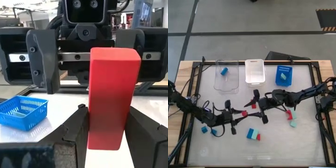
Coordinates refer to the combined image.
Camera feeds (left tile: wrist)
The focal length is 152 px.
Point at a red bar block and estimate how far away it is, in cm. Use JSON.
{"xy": [111, 95], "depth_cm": 9.3}
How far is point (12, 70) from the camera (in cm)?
17.1
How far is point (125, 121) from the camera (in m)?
0.10
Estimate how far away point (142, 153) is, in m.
0.07
